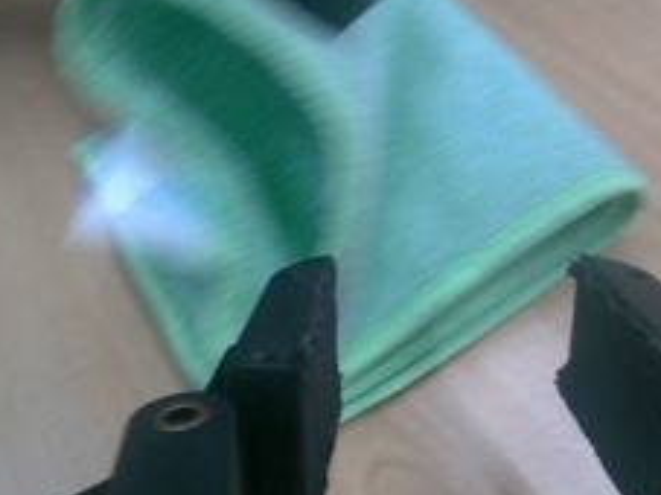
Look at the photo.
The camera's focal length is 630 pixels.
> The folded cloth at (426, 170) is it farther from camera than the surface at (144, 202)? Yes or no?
No.
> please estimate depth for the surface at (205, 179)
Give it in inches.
It's 7.1 inches away.
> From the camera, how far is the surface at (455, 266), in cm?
Somewhere near 14.8 centimeters.
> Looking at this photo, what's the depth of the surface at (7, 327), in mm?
The camera is 192 millimeters from the surface at (7, 327).
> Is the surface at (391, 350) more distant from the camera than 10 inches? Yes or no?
No.
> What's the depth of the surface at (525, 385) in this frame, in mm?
About 151 millimeters.
